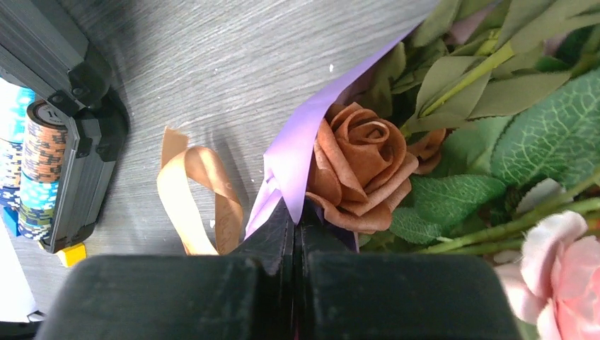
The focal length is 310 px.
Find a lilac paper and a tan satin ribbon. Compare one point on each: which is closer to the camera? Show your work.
Lilac paper: at (288, 154), depth: about 11.2 cm
Tan satin ribbon: at (194, 163), depth: about 21.2 cm
Depths: 11.2 < 21.2
Answer: lilac paper
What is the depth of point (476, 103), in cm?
13.8
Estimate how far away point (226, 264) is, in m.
0.034
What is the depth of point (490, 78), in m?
0.139
